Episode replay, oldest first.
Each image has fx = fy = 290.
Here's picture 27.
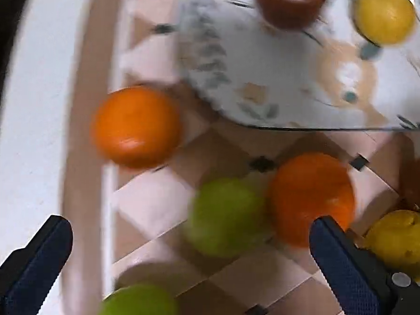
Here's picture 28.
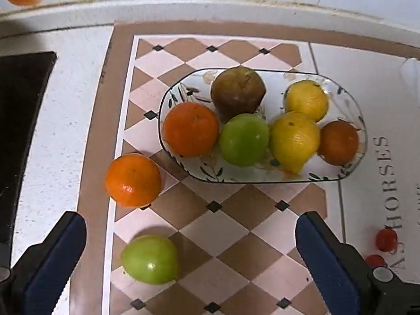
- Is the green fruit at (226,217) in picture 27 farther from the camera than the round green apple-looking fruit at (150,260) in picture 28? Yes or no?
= no
